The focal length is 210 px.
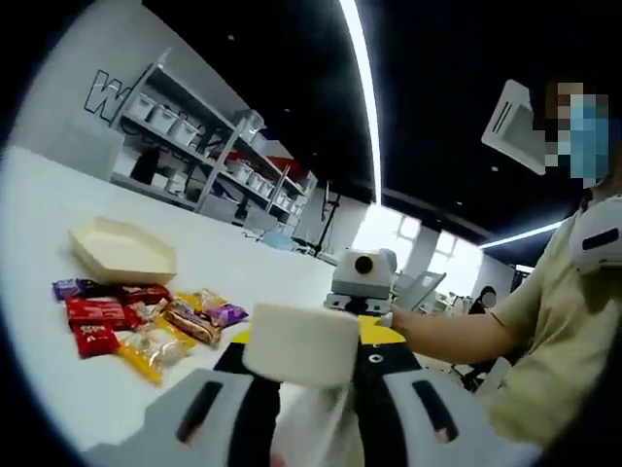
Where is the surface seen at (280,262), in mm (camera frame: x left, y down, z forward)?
(151, 123, 889)

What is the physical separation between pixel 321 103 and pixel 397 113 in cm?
114.0

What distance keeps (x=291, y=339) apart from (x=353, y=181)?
5.24m

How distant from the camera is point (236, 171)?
2.67m

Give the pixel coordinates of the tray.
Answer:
(121, 250)

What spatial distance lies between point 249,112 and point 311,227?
317.8 cm

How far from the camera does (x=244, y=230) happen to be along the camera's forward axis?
1550mm

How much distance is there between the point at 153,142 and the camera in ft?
5.49

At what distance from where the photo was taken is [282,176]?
3.54 metres

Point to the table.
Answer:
(58, 224)

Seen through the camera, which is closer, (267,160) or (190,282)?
(190,282)

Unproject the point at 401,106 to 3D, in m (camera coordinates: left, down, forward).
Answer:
(-1.103, -1.616, 2.064)

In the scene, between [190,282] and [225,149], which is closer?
[190,282]

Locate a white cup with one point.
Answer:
(300, 342)

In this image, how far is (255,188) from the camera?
3100 millimetres

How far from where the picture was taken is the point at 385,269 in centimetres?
24.6

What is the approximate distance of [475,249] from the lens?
14.314ft

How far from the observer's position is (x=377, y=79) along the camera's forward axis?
1.78m

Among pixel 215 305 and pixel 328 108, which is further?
pixel 328 108

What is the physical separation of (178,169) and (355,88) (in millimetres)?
2532
